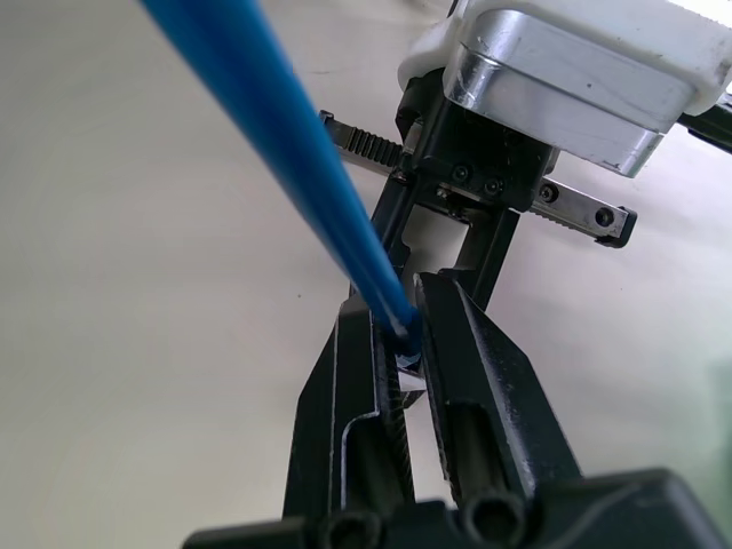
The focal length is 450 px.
[INFO] the spot at (392,353) z-depth (inches): 3.2
[INFO] camera range to the spot at (655,68) (inches): 3.1
[INFO] estimated depth of the spot at (681,463) (inches): 7.3
[INFO] the spot at (652,340) camera range (inches): 7.7
[INFO] depth reading for the spot at (381,407) (inches): 2.6
[INFO] the spot at (467,261) depth estimate (inches): 5.7
[INFO] the spot at (215,366) camera depth (inches): 7.0
